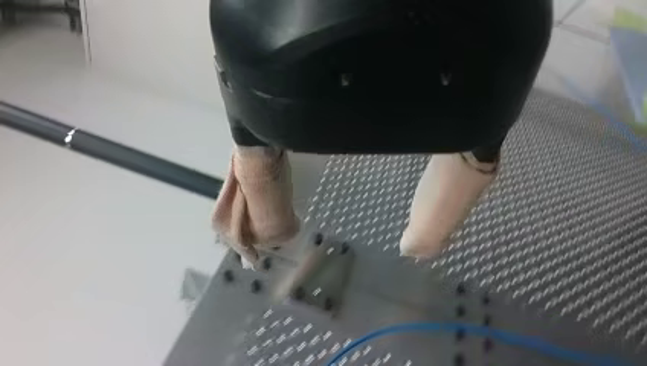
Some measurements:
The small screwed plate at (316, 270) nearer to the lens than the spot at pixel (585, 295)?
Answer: yes
